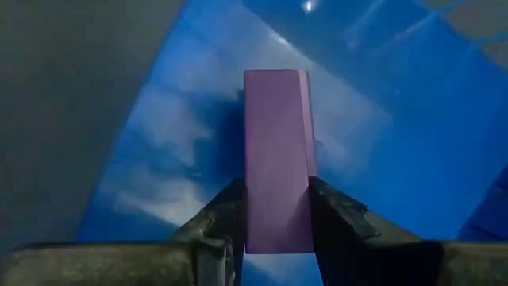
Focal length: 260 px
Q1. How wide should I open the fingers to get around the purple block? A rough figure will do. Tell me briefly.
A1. About 1 in.

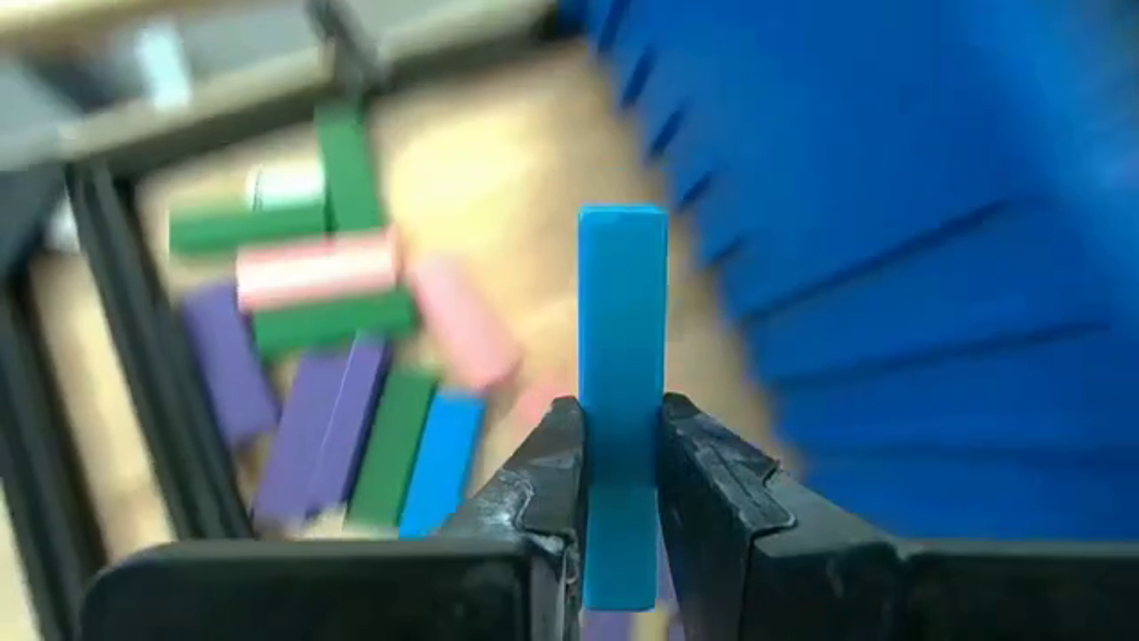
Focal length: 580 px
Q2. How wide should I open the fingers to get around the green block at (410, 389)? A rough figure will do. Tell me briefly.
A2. About 1 in.

